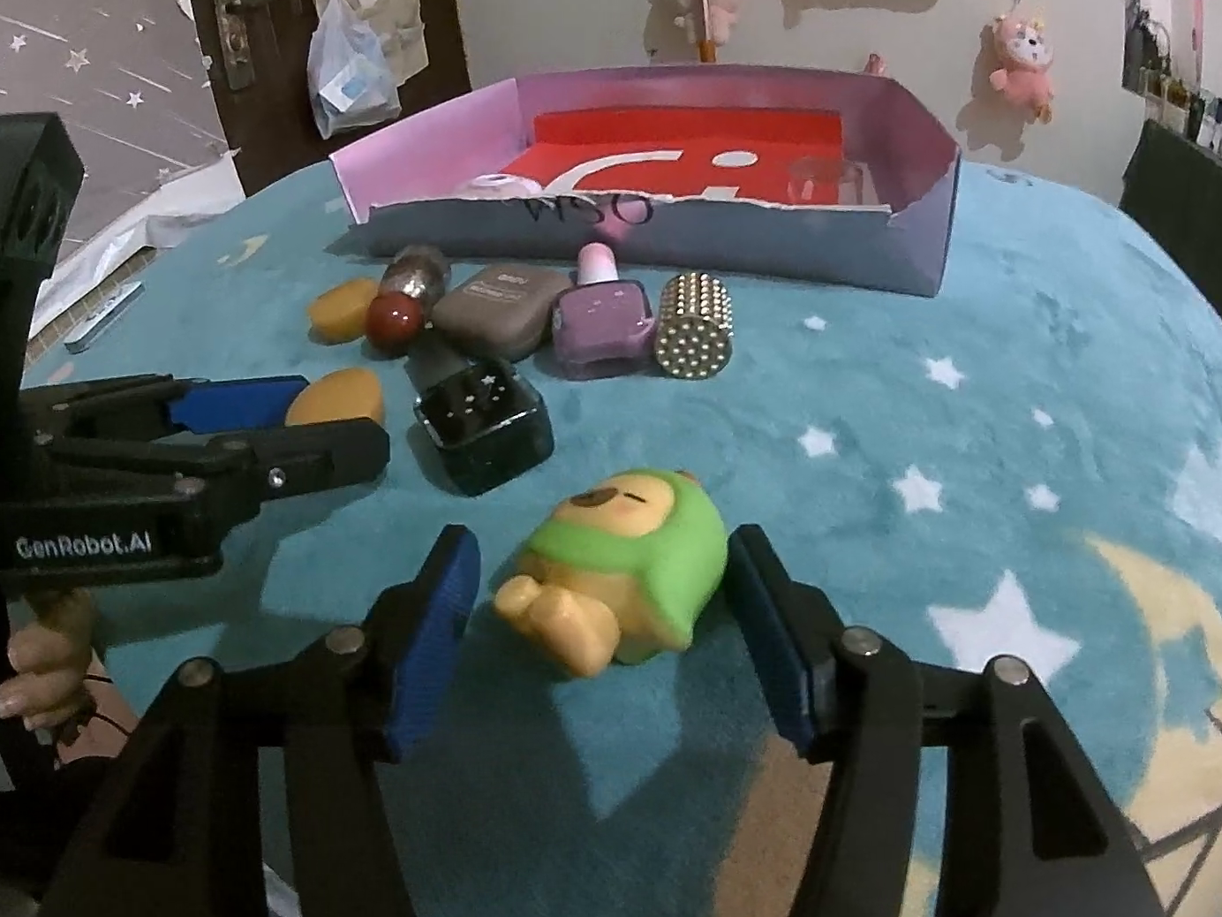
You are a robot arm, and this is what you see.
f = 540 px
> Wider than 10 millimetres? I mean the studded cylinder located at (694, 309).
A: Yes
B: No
A
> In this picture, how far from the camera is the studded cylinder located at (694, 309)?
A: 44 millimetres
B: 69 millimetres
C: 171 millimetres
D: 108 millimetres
C
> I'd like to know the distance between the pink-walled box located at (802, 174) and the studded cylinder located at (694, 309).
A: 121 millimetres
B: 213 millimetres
B
